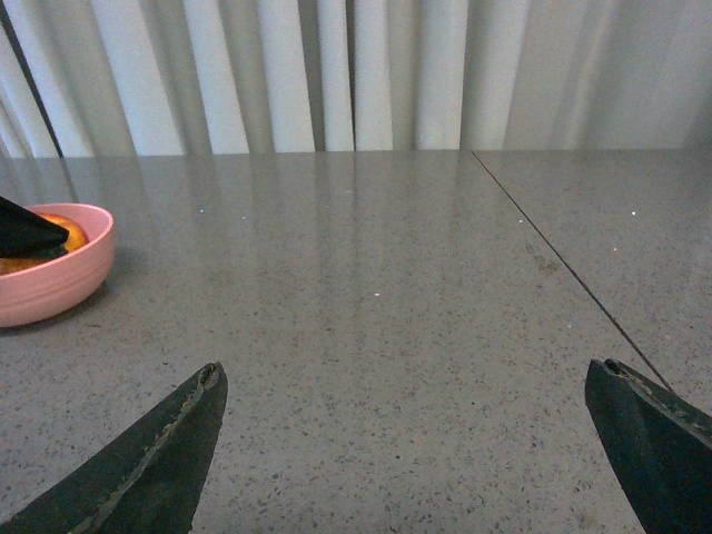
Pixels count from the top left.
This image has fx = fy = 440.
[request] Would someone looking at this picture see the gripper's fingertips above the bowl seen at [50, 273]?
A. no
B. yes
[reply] A
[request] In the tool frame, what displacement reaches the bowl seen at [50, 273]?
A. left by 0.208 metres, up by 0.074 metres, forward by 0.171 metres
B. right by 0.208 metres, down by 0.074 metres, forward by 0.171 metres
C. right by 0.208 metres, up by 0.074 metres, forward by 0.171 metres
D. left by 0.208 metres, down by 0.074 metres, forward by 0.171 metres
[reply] D
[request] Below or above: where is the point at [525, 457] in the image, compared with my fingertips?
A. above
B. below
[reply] B
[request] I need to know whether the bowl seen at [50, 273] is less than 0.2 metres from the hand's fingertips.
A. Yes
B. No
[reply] B
